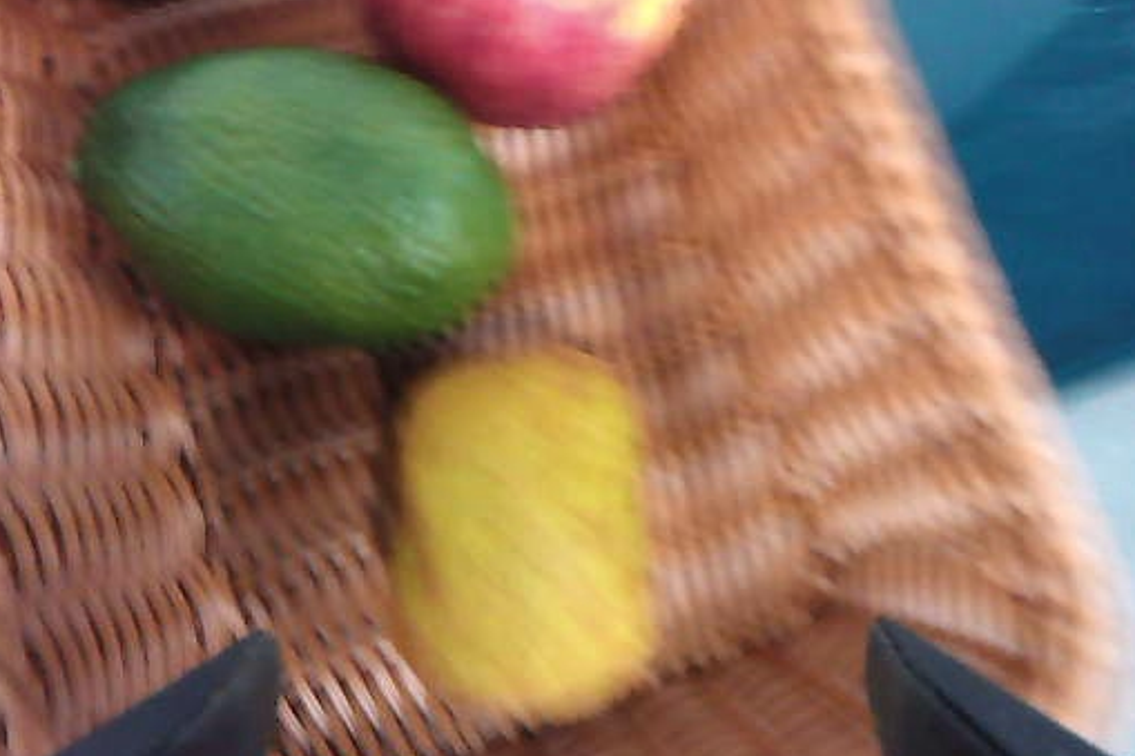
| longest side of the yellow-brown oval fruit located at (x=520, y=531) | 67 mm |
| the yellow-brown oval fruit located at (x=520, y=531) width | 48 mm |
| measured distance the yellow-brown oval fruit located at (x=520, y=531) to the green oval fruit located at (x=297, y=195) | 74 mm |
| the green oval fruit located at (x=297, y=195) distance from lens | 185 mm |
